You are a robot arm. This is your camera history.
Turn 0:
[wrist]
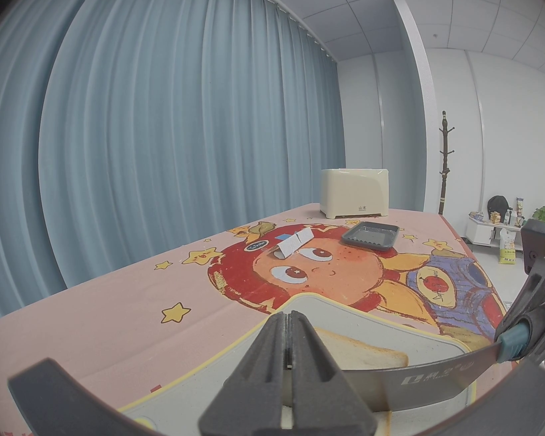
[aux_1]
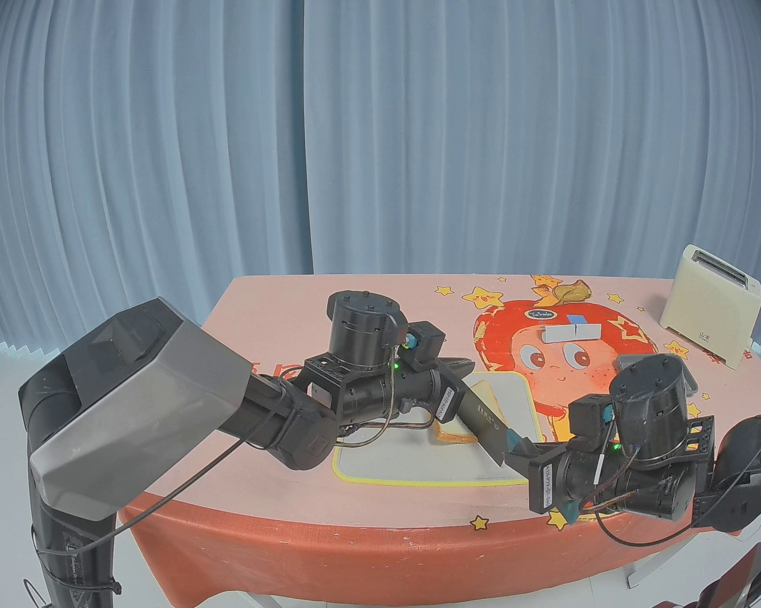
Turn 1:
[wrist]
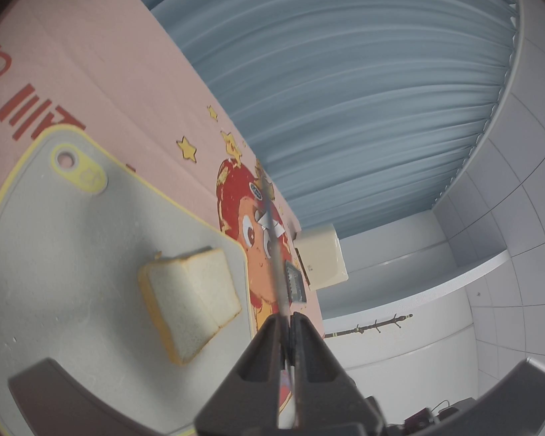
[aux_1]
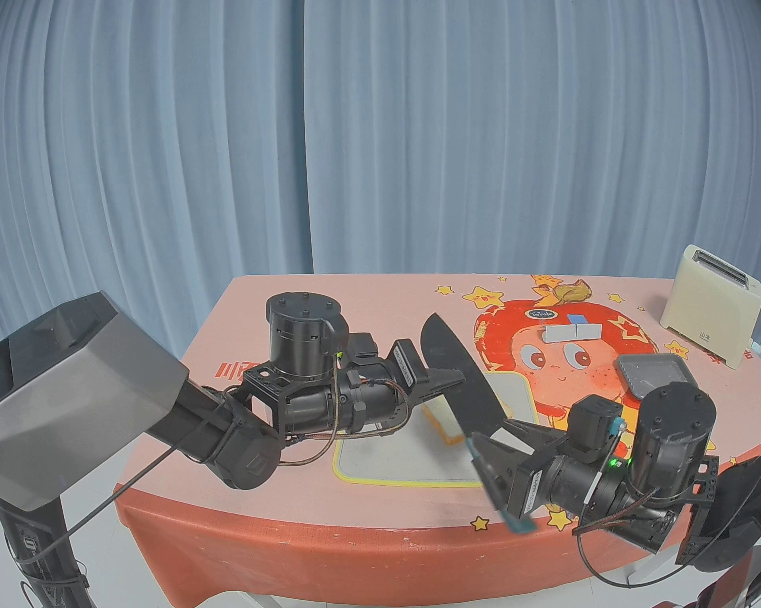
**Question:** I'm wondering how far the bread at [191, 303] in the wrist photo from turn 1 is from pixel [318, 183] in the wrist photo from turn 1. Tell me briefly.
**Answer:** Around 149.2 cm, point to point.

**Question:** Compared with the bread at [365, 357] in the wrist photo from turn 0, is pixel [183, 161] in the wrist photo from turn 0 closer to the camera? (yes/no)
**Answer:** No.

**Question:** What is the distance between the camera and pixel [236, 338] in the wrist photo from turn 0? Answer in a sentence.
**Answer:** Pixel [236, 338] in the wrist photo from turn 0 sits about 14.1 cm away.

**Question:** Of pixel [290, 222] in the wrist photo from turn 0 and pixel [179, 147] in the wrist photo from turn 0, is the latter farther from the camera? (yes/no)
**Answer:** Yes.

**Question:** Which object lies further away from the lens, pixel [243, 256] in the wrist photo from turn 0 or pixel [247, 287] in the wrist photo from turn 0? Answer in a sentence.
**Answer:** The more distant is pixel [243, 256] in the wrist photo from turn 0.

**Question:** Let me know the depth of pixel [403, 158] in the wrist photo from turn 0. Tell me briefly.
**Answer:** Close to 203.8 cm.

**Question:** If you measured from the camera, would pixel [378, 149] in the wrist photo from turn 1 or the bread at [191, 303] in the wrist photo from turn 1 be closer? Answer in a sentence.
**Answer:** The bread at [191, 303] in the wrist photo from turn 1 is closer to the camera.

